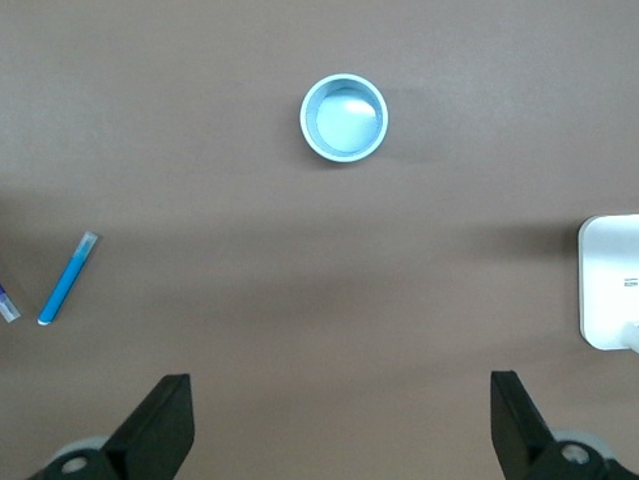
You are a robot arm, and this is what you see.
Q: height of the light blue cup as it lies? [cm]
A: The light blue cup rises 6.7 cm from the table.
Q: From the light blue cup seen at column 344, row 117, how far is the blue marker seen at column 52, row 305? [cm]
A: Taking depth into account, the light blue cup seen at column 344, row 117 and the blue marker seen at column 52, row 305 are 43.7 cm apart.
